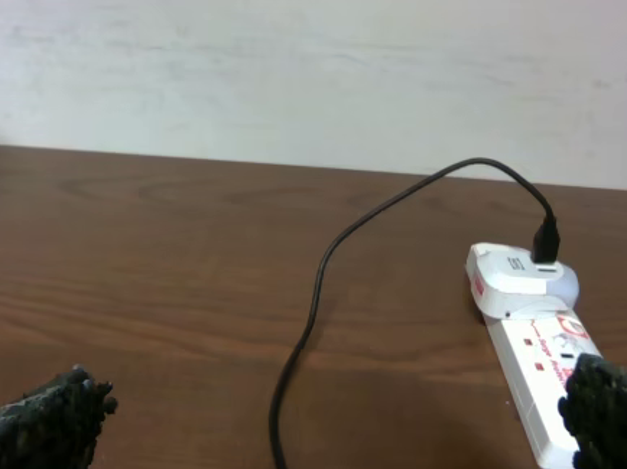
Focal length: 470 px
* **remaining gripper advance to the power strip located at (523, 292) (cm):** 20
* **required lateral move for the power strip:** right
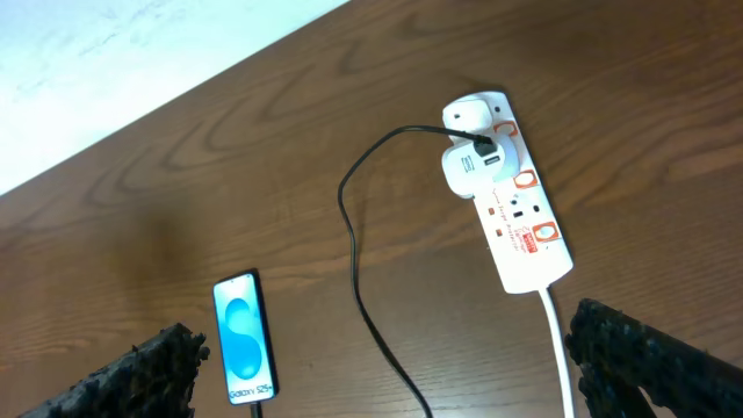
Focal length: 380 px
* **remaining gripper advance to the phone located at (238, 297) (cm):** 33
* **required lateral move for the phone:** left
